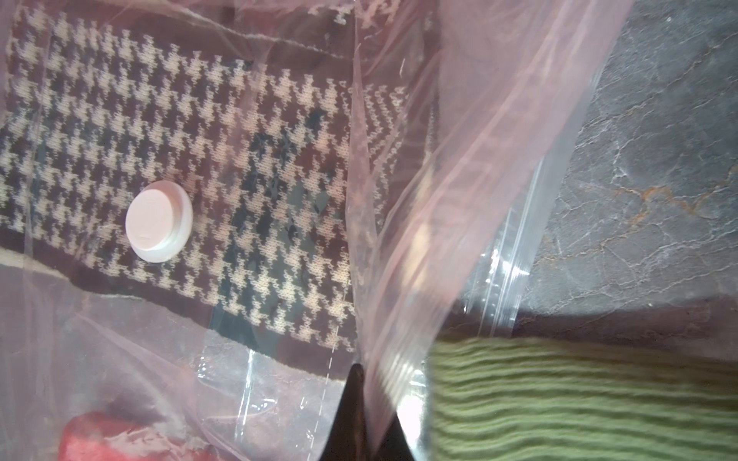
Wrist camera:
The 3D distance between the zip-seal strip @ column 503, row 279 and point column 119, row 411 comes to 32.9 cm.
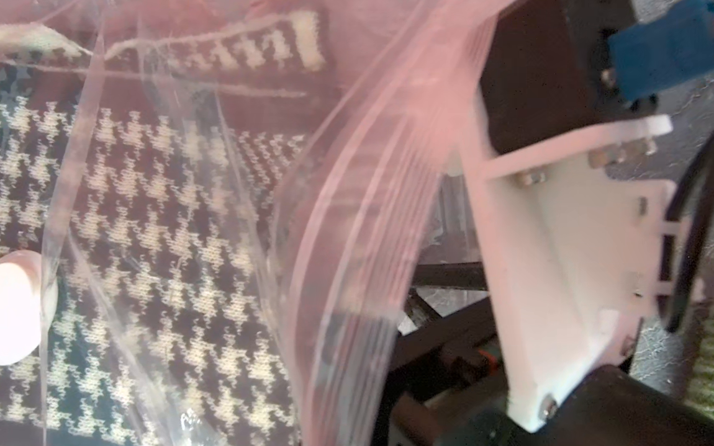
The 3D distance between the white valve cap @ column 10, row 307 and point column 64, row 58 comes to 13.8 cm.
